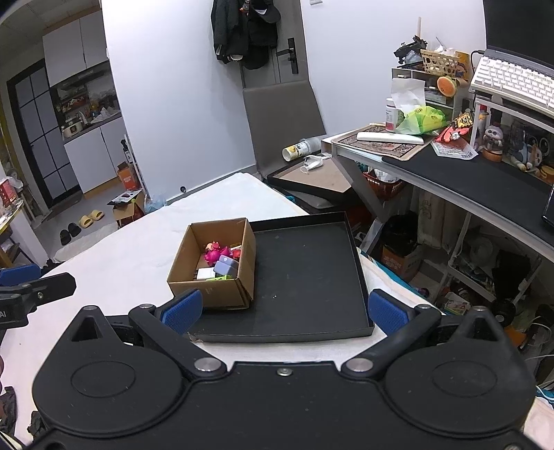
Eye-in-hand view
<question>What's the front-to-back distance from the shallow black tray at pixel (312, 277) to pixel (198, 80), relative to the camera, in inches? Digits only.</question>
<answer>36.8</answer>
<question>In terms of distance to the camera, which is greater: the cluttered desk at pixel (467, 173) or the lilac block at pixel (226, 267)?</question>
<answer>lilac block</answer>
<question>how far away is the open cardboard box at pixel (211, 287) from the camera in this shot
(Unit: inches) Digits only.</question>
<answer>18.1</answer>
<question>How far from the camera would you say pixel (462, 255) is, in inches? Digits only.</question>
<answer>27.1</answer>
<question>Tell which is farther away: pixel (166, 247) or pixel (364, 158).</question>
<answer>pixel (166, 247)</answer>
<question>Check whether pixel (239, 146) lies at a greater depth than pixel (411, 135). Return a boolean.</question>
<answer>True</answer>
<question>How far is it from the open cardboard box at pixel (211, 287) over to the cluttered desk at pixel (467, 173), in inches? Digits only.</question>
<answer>21.5</answer>
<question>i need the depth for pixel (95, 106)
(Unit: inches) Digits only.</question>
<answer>82.9</answer>
